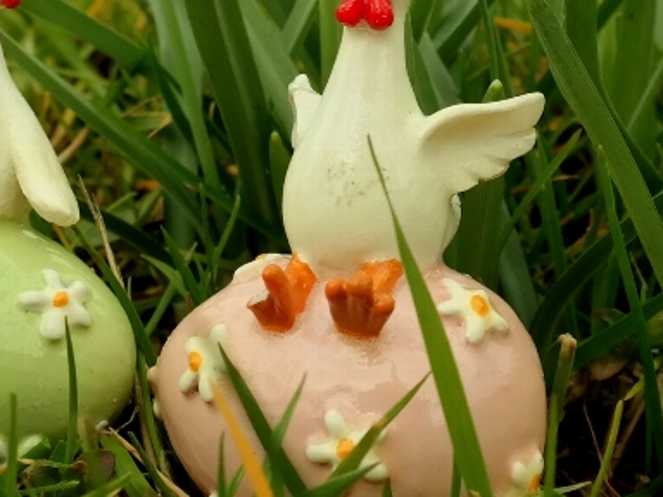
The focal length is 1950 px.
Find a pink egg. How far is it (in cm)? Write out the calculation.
Location: (358, 392)
Edge pixels: (151, 375), (544, 409)
Span in the image = √((544 − 151)² + (409 − 375)²) = 394 px
Physical span ≈ 4.5 cm
Distance from the camera = focal length × physical span ÷ span in the image = 1950 × 4.5 ÷ 394 = 22.3 cm
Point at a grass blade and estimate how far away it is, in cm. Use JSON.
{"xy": [444, 370], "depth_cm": 20.6}
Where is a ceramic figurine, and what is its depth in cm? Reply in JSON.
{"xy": [363, 282], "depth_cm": 21.7}
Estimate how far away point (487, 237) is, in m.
0.242
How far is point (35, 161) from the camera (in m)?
0.239
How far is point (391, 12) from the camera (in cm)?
22.6
